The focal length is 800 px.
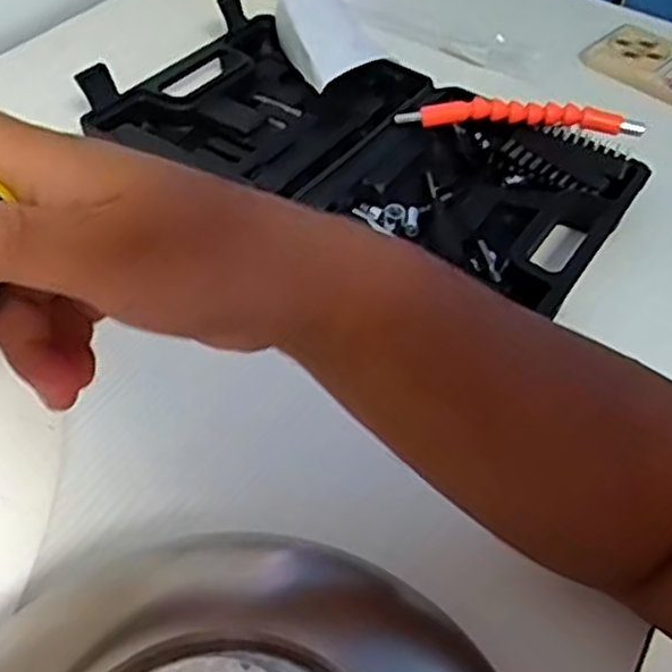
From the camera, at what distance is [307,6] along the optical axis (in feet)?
2.084

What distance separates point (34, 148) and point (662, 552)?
27.0cm

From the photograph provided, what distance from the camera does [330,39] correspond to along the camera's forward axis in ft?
2.056

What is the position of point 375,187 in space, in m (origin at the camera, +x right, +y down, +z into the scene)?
(0.026, -0.098, 0.534)

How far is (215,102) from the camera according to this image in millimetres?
596

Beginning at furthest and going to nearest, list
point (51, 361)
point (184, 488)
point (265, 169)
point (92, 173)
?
point (265, 169) → point (184, 488) → point (51, 361) → point (92, 173)

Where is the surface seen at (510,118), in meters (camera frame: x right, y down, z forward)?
(0.122, -0.152, 0.563)

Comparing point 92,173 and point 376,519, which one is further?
point 376,519

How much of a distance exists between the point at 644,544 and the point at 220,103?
43.2cm

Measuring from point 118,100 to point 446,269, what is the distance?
37.6 centimetres

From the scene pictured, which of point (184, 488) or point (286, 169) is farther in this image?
point (286, 169)

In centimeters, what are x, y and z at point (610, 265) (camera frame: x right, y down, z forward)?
(32.8, -8.5, 95.1)

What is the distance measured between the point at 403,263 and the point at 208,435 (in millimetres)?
173

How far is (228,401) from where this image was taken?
38.3 centimetres

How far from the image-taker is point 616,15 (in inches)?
30.98

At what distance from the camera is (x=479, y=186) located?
0.564 metres

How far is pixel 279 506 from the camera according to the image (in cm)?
38.9

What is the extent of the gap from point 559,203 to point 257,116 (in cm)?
22.6

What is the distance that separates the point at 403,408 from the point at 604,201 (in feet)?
1.066

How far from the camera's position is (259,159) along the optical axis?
557mm

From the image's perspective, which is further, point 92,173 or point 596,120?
point 596,120

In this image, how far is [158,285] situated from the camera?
0.687 feet

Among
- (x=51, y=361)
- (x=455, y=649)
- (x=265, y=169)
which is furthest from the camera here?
(x=265, y=169)
